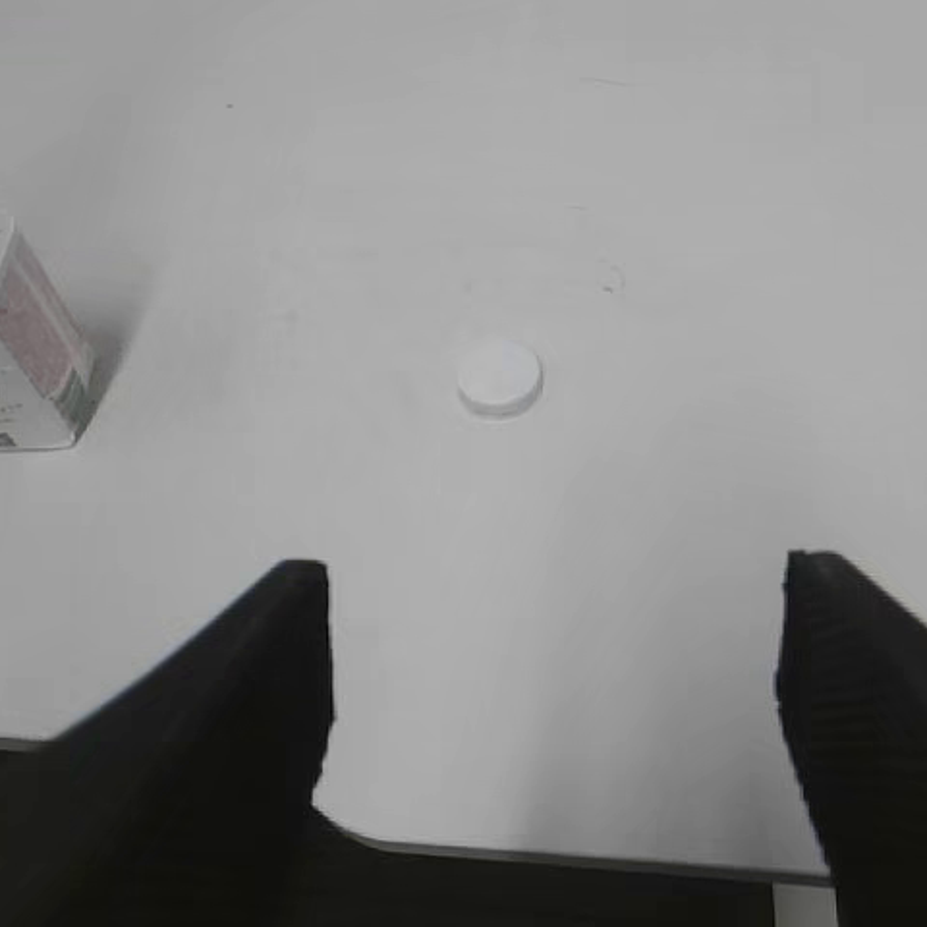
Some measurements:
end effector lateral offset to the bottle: left by 8.1 in
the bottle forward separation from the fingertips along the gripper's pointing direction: 9.8 in
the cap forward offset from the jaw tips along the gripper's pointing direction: 12.0 in
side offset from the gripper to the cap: left by 0.9 in
